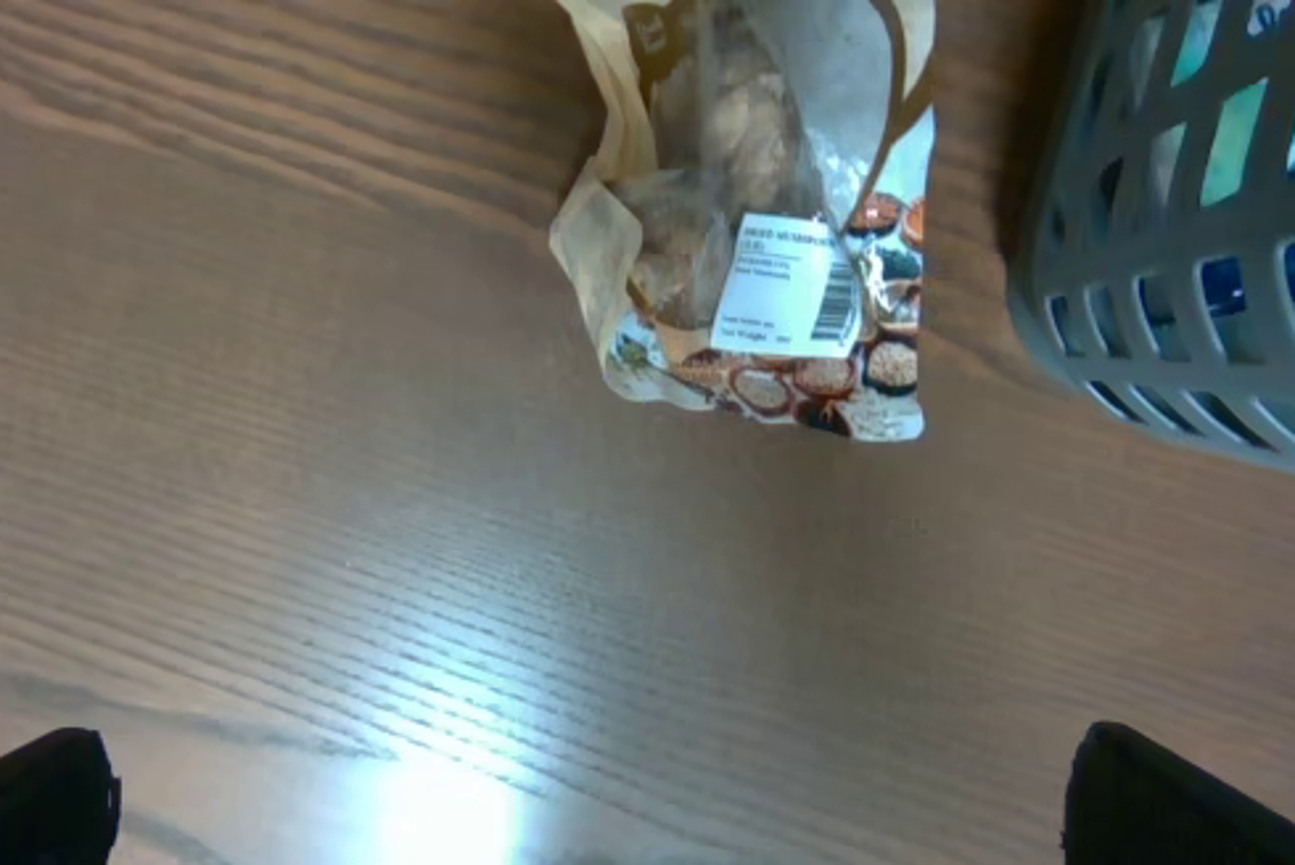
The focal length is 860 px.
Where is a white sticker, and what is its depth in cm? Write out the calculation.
Location: (788, 316)
Opposite edges: (781, 354), (797, 220)
Size in the image = sqrt((797 - 781)^2 + (354 - 220)^2) = 135 px
True size ≈ 3.9 cm
Depth = focal length * true size / size in the image = 860 * 3.9 / 135 = 24.8 cm
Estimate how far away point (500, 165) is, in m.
0.28
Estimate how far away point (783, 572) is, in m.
0.29
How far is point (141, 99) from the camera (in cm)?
28.6
